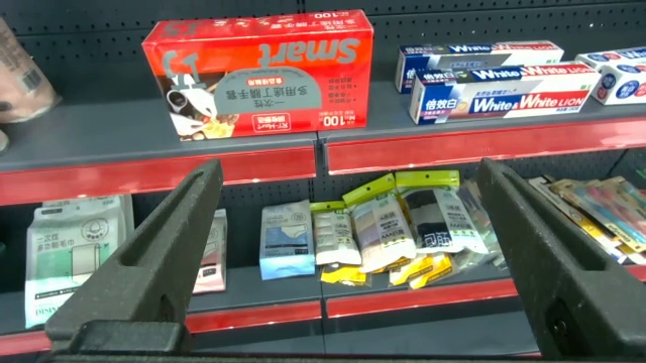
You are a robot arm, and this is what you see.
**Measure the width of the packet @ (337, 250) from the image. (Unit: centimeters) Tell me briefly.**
The span of the packet @ (337, 250) from edge to edge is 9.1 cm.

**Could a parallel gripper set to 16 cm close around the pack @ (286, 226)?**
yes

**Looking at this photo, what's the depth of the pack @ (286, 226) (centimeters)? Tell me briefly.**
The camera sees the pack @ (286, 226) at a depth of 79.8 cm.

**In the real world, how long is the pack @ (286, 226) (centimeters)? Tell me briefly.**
From one end to the other, the pack @ (286, 226) is roughly 17.9 cm.

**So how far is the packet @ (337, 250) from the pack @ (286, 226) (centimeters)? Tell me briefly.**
The pack @ (286, 226) lies at a distance from the packet @ (337, 250) of about 13.8 cm.

